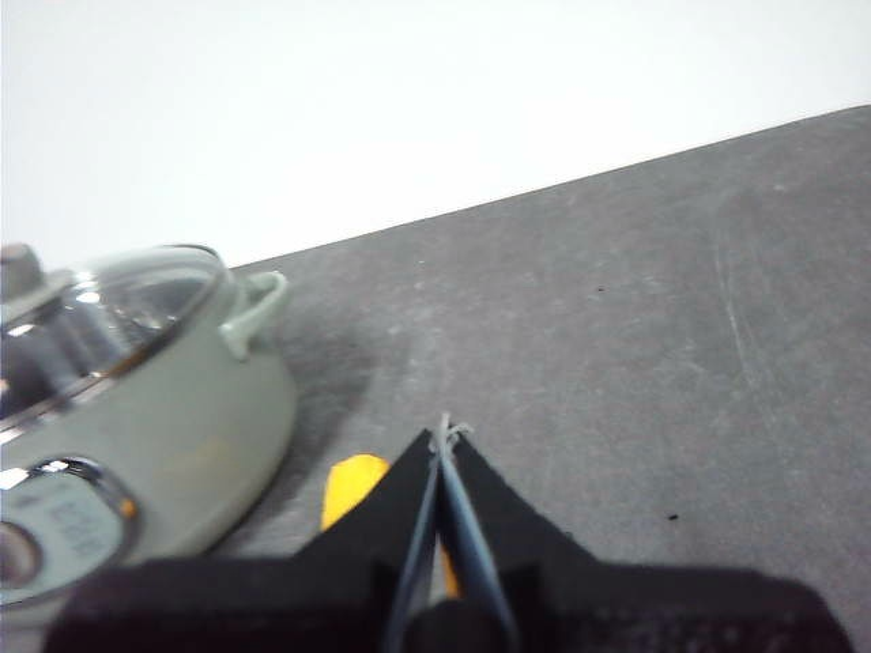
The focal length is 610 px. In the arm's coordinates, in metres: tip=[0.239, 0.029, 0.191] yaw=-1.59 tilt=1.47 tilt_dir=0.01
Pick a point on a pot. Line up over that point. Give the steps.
Pot: at (131, 408)
Spot straight below the gripper: below the picture
Error right in the picture ≈ -0.182 m
Error up in the picture ≈ 0.155 m
Picture right, in the arm's axes = (cos(yaw), sin(yaw)) = (cos(-1.59), sin(-1.59)) = (-0.019, -1.000)
Picture up, in the arm's axes = (-sin(yaw), cos(yaw)) = (1.000, -0.019)
Move = error right × picture right + error up × picture up = -0.182 × (-0.019, -1.000) + 0.155 × (1.000, -0.019) = (0.158, 0.179) m
New position = tip + move = (0.239, 0.029) + (0.158, 0.179) = (0.397, 0.208) m
Length of the move = √(0.158² + 0.179²) = 0.239 m
Already lined up (within 0.02 m)? 0.239 ≥ 0.02, so no
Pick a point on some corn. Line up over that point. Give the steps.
Corn: at (351, 489)
Spot straight below the gripper: below the picture
Error right in the picture ≈ -0.079 m
Error up in the picture ≈ 0.128 m
Picture right, in the arm's axes = (cos(yaw), sin(yaw)) = (cos(-1.59), sin(-1.59)) = (-0.019, -1.000)
Picture up, in the arm's axes = (-sin(yaw), cos(yaw)) = (1.000, -0.019)
Move = error right × picture right + error up × picture up = -0.079 × (-0.019, -1.000) + 0.128 × (1.000, -0.019) = (0.130, 0.077) m
New position = tip + move = (0.239, 0.029) + (0.130, 0.077) = (0.369, 0.106) m
Length of the move = √(0.130² + 0.077²) = 0.151 m
Already lined up (within 0.02 m)? 0.151 ≥ 0.02, so no
